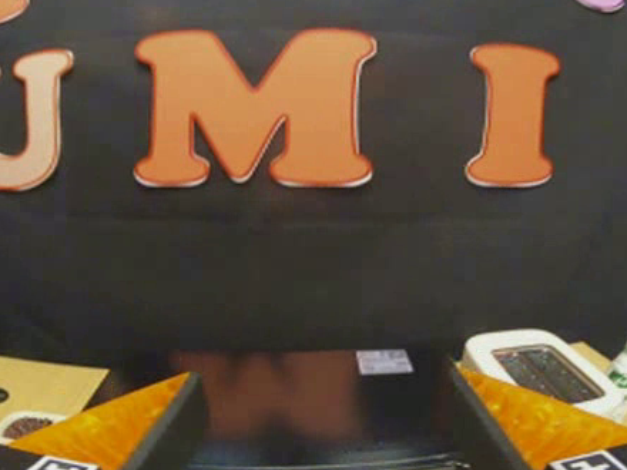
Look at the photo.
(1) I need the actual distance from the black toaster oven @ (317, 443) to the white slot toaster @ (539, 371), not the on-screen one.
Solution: Roughly 0.30 m
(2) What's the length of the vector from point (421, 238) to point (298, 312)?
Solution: Roughly 0.26 m
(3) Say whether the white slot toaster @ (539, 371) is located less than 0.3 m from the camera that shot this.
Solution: No
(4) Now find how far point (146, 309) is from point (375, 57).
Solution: Roughly 0.64 m
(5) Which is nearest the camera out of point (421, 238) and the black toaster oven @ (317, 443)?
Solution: The black toaster oven @ (317, 443)
